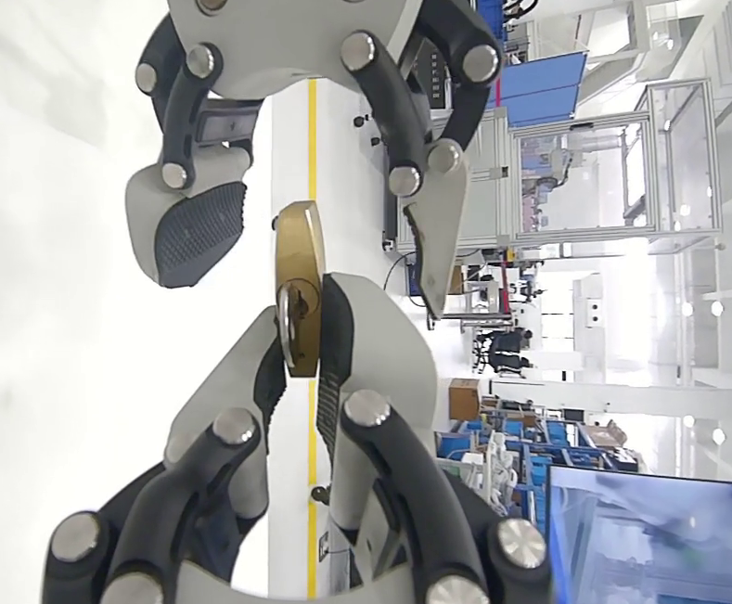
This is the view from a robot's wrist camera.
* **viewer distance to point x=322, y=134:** 2.3 metres
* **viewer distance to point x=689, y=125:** 3.0 metres
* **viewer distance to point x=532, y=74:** 6.1 metres
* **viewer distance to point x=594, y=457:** 5.0 metres
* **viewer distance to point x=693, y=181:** 3.0 metres
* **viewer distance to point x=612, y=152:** 3.2 metres
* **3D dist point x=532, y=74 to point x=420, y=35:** 7.0 metres
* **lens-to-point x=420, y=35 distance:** 0.1 metres
